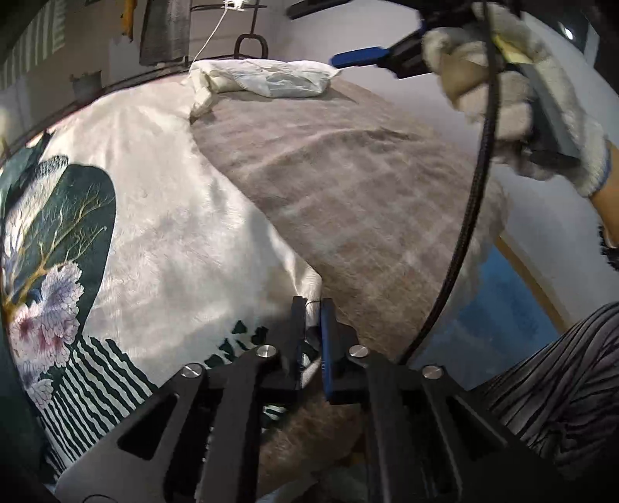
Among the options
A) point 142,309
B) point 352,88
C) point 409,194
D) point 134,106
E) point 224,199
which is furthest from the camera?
point 352,88

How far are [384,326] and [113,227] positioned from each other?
0.635 ft

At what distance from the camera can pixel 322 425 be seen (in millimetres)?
89

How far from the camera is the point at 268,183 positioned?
18.0 cm

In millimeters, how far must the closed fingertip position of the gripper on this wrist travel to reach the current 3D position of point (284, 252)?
35

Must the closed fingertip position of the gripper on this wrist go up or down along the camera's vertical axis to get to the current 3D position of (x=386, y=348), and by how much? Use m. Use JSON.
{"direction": "down", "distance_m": 0.022}

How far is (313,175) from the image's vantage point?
0.650 feet

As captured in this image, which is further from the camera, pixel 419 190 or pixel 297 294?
pixel 419 190

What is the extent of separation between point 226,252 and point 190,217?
0.130ft

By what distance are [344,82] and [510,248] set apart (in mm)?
937

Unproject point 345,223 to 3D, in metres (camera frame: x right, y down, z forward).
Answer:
(0.025, -0.016, 0.171)

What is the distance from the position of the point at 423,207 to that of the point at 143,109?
390 millimetres

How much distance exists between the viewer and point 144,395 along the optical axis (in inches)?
3.04

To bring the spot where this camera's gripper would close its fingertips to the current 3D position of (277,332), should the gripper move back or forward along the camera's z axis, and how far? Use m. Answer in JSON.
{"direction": "back", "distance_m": 0.039}

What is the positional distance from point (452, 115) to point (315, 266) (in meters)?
0.999

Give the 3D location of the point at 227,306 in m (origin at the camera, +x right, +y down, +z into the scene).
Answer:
(-0.043, 0.032, 0.116)

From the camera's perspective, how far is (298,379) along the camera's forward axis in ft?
0.226

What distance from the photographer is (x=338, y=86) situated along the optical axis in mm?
443

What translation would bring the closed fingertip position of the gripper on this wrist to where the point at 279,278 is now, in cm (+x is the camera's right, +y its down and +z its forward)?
(-1.7, -1.6, 0.2)

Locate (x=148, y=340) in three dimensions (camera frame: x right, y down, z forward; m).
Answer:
(-0.084, 0.049, 0.095)

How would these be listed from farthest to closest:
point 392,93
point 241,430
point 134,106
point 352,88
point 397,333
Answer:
point 392,93 → point 352,88 → point 134,106 → point 397,333 → point 241,430

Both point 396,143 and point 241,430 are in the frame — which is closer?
point 241,430

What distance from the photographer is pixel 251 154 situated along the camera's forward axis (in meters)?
0.204

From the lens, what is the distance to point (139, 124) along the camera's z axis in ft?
0.706

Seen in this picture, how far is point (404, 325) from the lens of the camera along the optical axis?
128 mm

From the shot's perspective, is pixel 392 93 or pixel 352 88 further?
pixel 392 93

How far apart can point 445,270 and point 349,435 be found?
135mm
